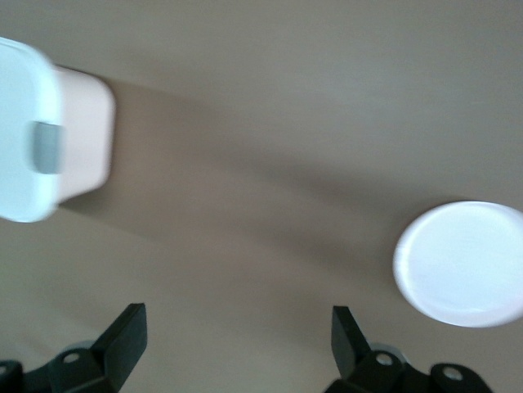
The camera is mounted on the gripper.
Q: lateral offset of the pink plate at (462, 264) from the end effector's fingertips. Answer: It comes to 29.7 centimetres right.
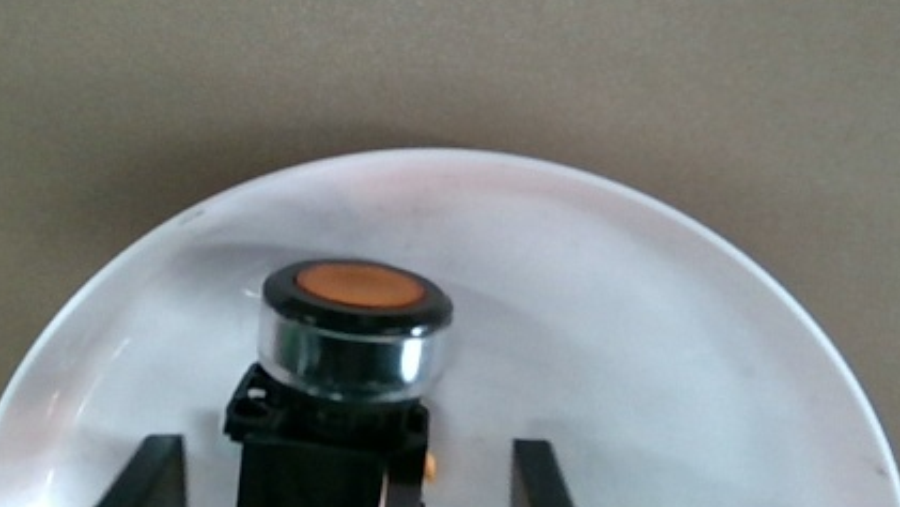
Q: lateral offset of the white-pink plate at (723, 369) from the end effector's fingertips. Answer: It comes to 7.3 centimetres right.
